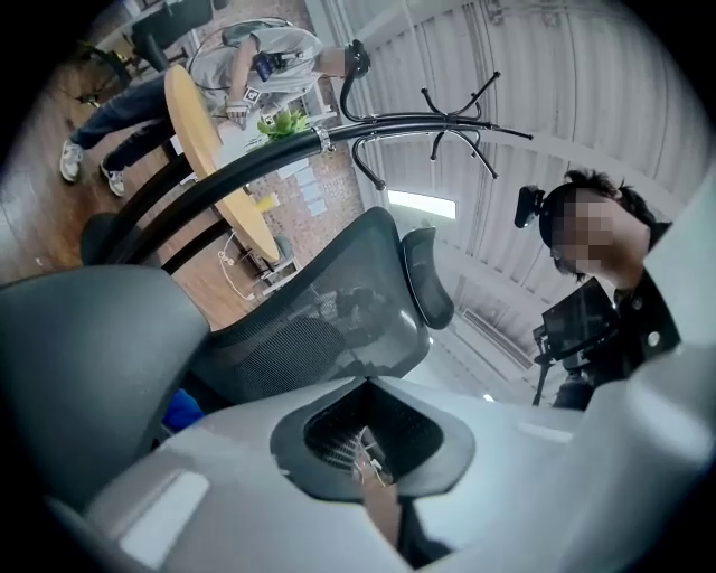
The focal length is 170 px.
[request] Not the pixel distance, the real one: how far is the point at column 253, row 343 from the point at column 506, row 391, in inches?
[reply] 147.8 in.
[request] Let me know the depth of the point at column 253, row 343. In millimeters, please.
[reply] 249 mm.
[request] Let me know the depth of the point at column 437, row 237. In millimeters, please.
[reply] 2483 mm.
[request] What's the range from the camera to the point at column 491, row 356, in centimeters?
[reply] 215.3 cm.
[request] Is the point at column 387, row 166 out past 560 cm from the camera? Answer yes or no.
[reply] No.
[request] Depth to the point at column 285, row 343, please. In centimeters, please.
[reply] 28.3 cm.
